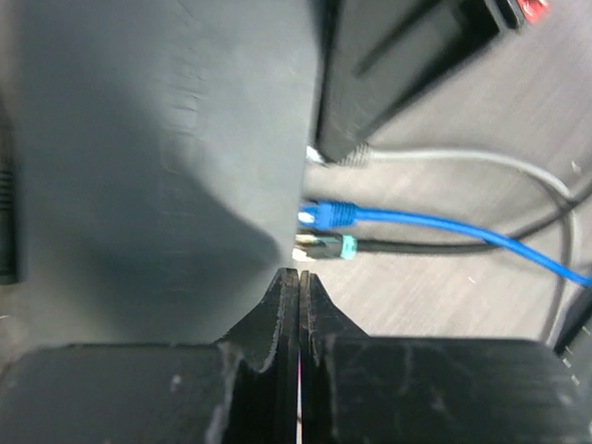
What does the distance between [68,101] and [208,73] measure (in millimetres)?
46

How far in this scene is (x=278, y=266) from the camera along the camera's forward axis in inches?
6.64

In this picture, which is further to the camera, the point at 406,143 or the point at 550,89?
the point at 550,89

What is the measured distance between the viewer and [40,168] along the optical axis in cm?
12.9

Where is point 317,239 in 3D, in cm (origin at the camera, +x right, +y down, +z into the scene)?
(1.0, 0.8, 18.6)

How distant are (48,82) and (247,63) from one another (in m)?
0.07

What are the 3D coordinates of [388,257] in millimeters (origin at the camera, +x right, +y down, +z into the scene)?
(53, 20, 224)

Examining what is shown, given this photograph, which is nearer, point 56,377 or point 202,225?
point 56,377

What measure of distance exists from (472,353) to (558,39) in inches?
10.86

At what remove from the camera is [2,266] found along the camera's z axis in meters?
0.13

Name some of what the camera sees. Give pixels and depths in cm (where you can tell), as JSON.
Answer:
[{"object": "blue plug", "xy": [331, 213], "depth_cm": 18.4}, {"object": "grey cable", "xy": [436, 155]}, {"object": "green boot", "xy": [326, 249], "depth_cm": 18.6}]

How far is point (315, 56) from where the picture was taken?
0.15m

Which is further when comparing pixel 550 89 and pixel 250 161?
pixel 550 89

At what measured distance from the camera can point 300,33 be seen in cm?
15.1

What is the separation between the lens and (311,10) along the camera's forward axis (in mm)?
150

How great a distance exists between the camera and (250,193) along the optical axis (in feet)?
0.51

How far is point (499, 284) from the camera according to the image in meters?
0.27

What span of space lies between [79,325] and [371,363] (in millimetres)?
144
